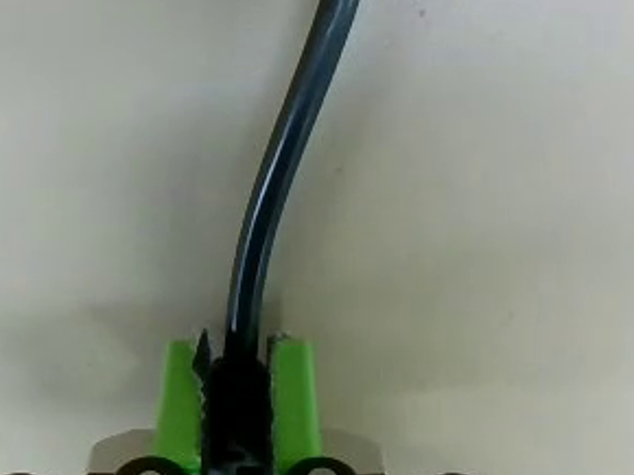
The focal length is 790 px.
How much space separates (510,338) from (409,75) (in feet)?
0.198

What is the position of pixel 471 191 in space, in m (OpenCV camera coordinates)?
(0.031, -0.009, 0.155)

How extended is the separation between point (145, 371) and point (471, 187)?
8.0 cm

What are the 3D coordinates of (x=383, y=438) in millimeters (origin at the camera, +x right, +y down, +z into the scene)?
(16, 45, 176)

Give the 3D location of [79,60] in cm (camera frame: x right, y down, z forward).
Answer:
(-4.6, -3.4, 14.6)

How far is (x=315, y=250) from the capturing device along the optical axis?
0.160 m

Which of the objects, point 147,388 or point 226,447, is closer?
point 226,447

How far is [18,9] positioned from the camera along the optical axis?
0.467 ft

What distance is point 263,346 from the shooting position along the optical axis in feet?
0.543

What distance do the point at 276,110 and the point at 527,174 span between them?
5.1cm

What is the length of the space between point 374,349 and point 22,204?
0.263 ft

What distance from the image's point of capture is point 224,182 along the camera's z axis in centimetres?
15.5

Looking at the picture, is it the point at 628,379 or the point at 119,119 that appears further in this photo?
the point at 628,379

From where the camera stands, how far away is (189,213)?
15.7 cm

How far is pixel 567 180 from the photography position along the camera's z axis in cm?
15.4

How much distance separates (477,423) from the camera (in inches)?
6.85

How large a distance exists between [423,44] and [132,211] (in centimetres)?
6.6

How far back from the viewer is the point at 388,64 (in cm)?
14.6

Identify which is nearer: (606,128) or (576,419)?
(606,128)

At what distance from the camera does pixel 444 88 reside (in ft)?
0.485

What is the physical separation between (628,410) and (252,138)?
0.106 m
